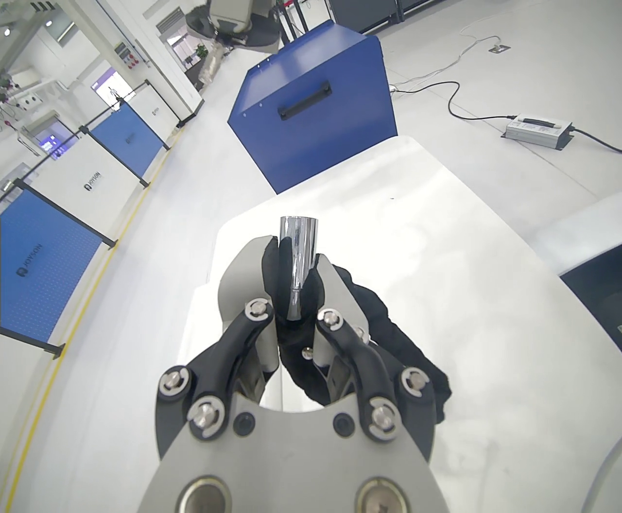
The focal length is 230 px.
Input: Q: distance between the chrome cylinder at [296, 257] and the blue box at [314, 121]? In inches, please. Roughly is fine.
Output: 24
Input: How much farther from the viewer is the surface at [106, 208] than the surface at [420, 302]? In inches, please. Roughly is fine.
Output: 109
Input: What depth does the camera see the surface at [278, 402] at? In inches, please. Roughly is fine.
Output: 13
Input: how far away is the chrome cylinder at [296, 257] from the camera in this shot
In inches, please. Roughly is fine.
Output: 5
